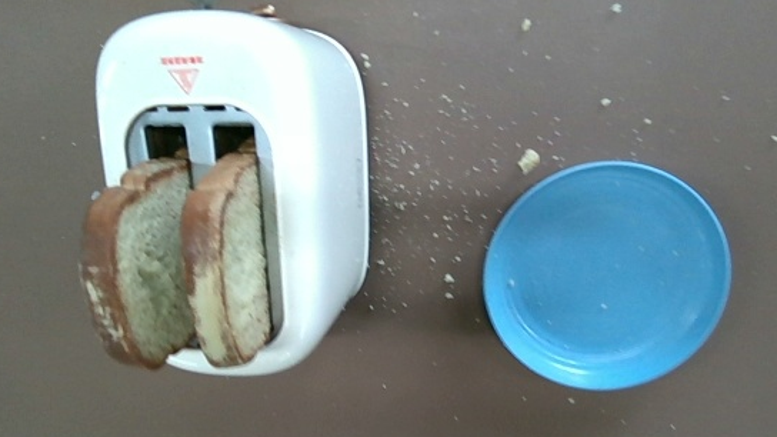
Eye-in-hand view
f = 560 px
If the robot must leave behind whichever item appears nearer the bottom of the photo, which of the red warning triangle label seen at (x=183, y=77) or the slice seen at (x=133, y=279) does it take? -> The red warning triangle label
Which way should the camera pan to bring the blue plate seen at (x=609, y=264) to the centre of the view, right or left? -> Right
